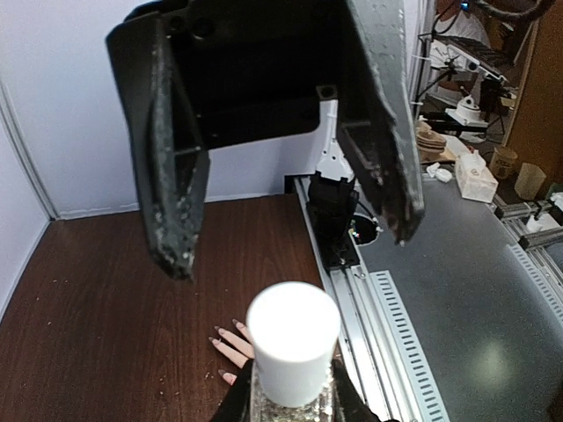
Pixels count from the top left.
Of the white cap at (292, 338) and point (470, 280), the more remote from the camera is point (470, 280).
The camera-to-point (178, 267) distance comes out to six centimetres.
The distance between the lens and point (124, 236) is sixty-one centimetres.
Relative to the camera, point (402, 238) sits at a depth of seven centimetres.
